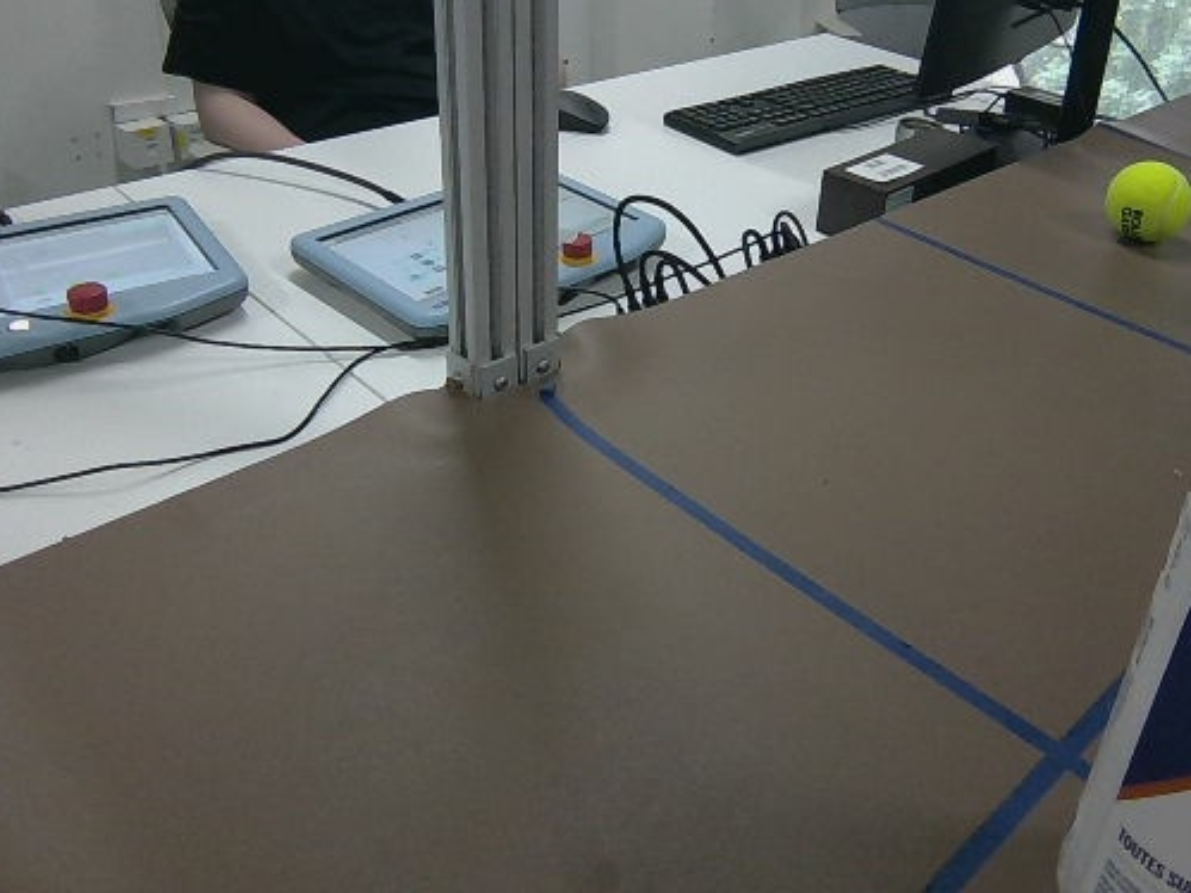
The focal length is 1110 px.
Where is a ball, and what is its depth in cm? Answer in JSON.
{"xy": [1151, 199], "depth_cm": 92.3}
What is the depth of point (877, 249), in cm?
90.3
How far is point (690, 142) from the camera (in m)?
1.40
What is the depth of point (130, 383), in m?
0.85
